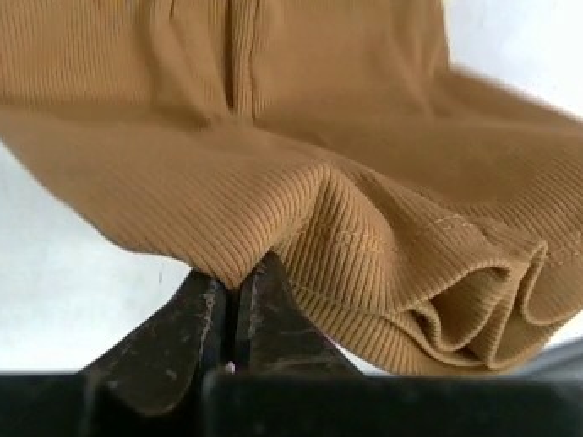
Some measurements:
From where the picture was taken, the point at x=166, y=31 is about 21.7cm away.
From where the picture was taken, the point at x=386, y=193 is about 16.1cm away.
From where the picture was taken, the point at x=161, y=73 is about 22.0cm away.
From where the picture was taken, the point at x=551, y=220 is about 17.4cm away.
From where the picture was taken, the point at x=457, y=221 is about 16.2cm away.
From where the picture was taken, the point at x=379, y=4 is about 26.4cm away.
The point at x=178, y=280 sits 27.6cm from the camera.
